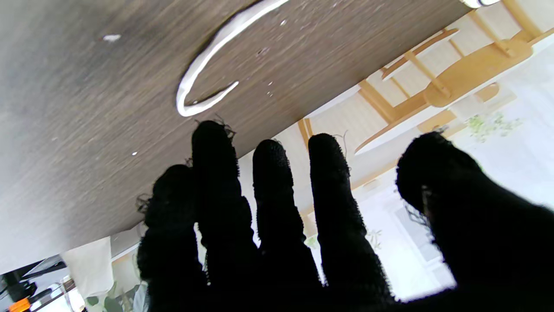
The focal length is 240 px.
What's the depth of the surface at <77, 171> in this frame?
Maybe 20.9cm.
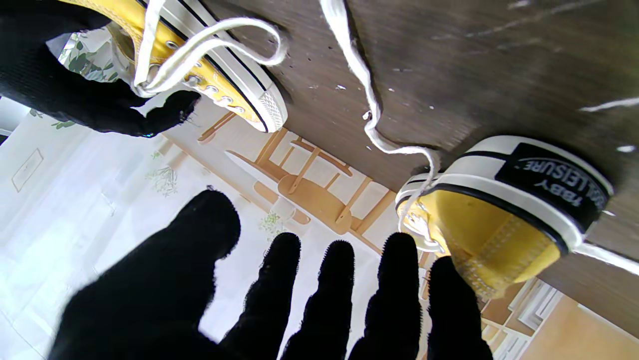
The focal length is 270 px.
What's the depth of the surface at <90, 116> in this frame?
Maybe 19.2cm.
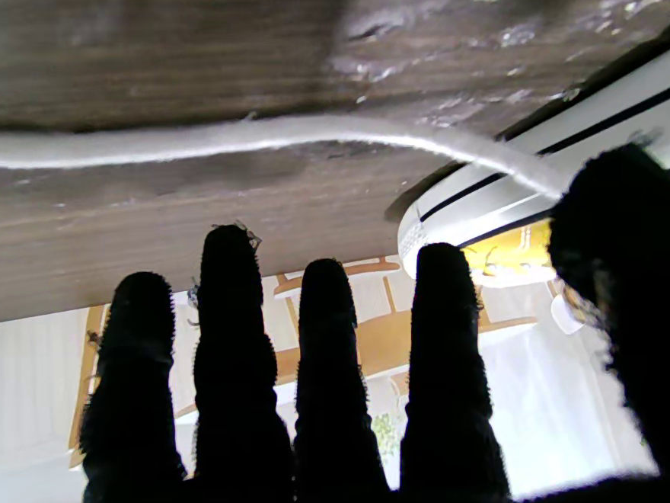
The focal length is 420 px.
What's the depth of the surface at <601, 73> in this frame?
Maybe 12.3cm.
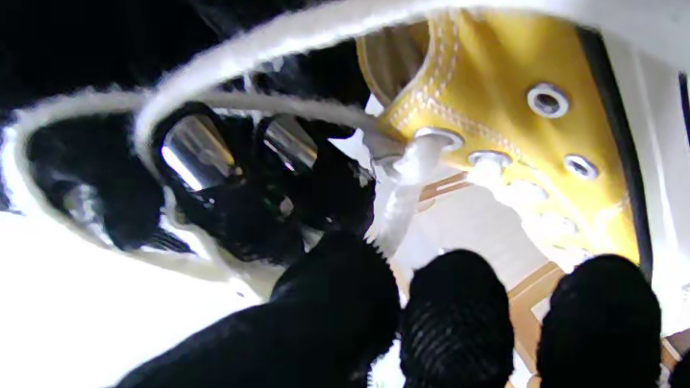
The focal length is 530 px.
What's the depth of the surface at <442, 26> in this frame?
Maybe 10.2cm.
